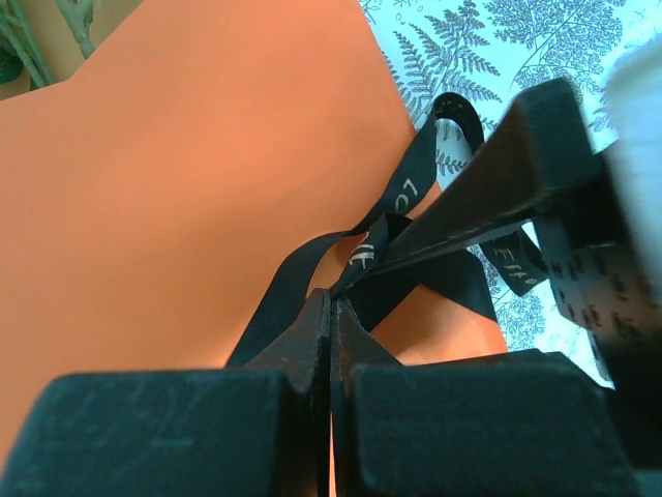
Point column 410, row 94 sits 24.6 cm from the camera.
Point column 590, row 477 sits 2.8 cm from the camera.
Point column 108, row 279 sits 15.7 cm from the camera.
Point column 632, row 137 sits 7.6 cm from the camera.
Point column 347, row 130 sits 19.2 cm from the camera.
Point column 441, row 198 sits 12.7 cm from the camera.
In the real scene, point column 632, row 137 and point column 441, row 198 are separated by 5.6 cm, point to point.
